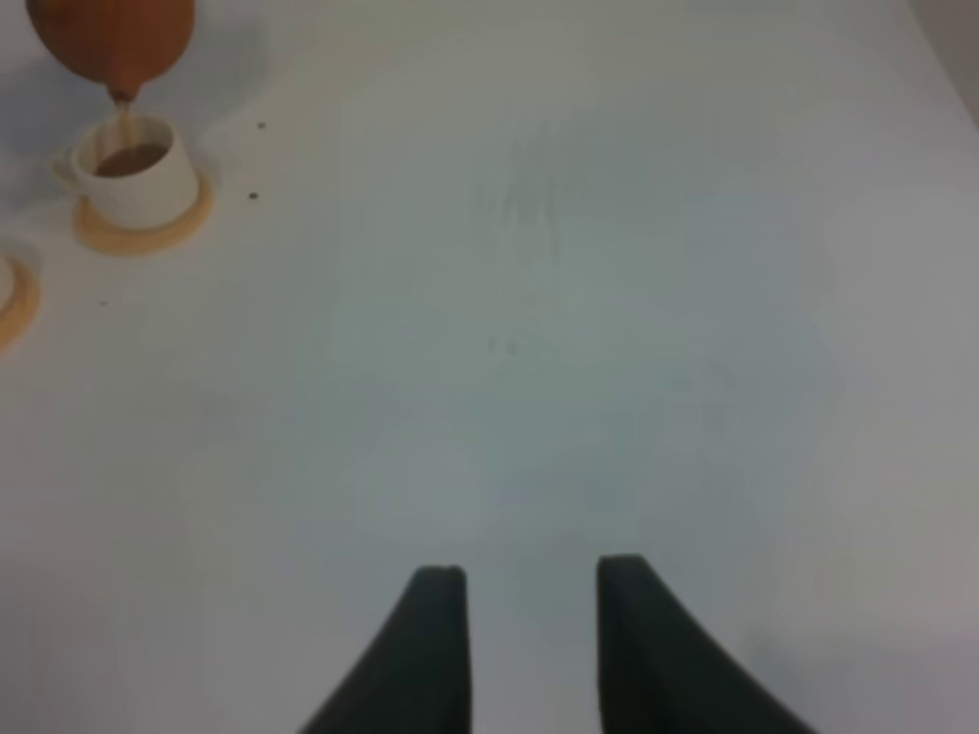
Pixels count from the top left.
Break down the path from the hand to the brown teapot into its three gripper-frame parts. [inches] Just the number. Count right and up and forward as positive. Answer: [-8, +2, +15]
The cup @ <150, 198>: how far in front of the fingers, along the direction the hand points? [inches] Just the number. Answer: 15
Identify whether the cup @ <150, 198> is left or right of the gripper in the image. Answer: left
